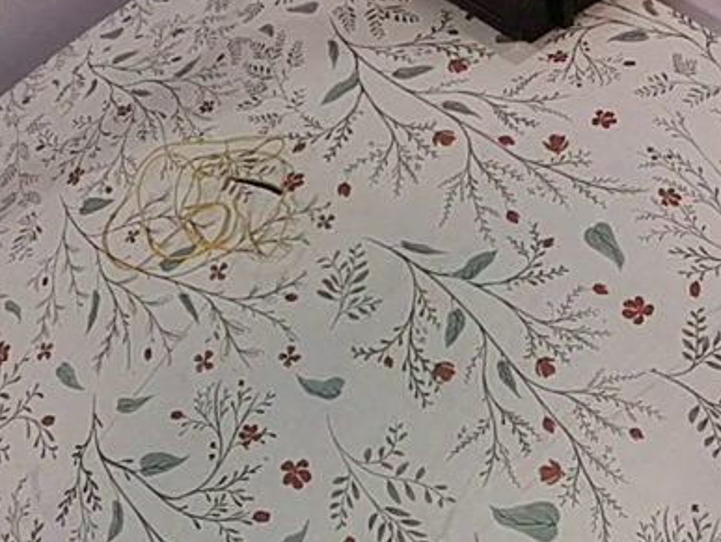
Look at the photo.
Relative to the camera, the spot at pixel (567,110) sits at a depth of 40.3cm.
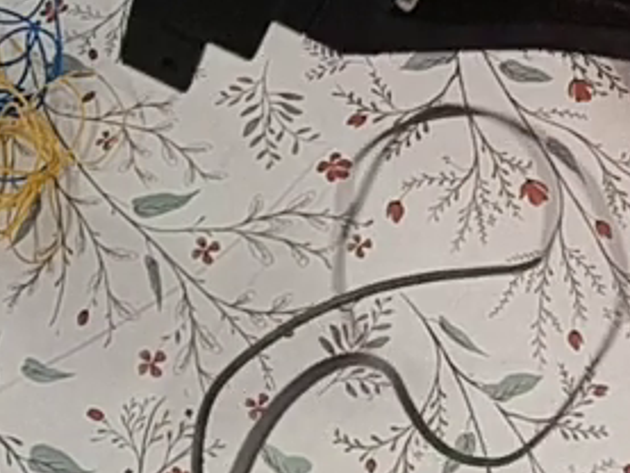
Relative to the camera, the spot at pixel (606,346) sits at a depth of 36.0cm.
